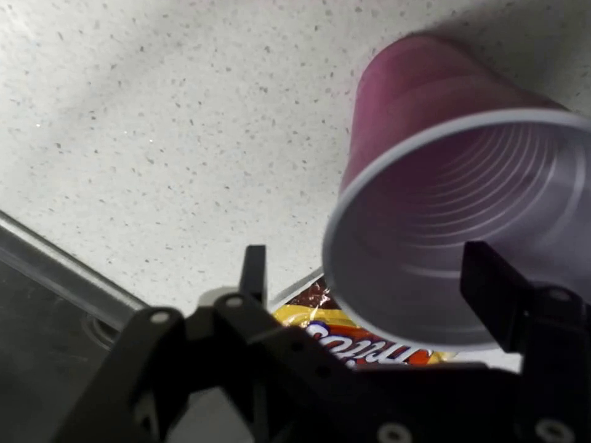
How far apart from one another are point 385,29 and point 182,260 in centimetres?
19.5

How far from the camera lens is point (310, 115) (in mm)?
237

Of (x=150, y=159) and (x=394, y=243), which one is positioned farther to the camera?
(x=150, y=159)

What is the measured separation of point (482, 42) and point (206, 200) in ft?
0.56

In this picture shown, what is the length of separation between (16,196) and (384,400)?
11.28 inches

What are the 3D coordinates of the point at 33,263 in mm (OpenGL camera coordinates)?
(-183, -29, -310)

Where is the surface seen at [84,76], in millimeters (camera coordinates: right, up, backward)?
(-110, 75, -231)

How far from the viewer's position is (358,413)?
75 mm

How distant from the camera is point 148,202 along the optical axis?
11.03 inches

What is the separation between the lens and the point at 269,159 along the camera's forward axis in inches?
10.06

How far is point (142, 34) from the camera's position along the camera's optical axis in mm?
216

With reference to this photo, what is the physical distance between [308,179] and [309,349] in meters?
0.17

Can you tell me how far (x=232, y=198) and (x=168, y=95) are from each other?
0.07m

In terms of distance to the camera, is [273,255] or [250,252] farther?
[273,255]

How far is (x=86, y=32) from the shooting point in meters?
0.22

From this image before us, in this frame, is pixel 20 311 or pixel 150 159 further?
pixel 20 311

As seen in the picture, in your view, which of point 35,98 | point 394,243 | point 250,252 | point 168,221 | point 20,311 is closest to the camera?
point 250,252

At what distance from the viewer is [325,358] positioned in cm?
9.3

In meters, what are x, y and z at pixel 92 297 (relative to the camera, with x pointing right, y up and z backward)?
(-0.151, -0.057, -0.332)

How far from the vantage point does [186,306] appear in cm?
34.0

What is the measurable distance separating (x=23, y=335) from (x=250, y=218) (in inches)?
16.55

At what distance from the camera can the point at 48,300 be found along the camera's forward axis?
50.2cm

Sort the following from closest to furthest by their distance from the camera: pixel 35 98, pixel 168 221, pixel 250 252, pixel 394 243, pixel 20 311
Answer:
pixel 250 252
pixel 394 243
pixel 35 98
pixel 168 221
pixel 20 311
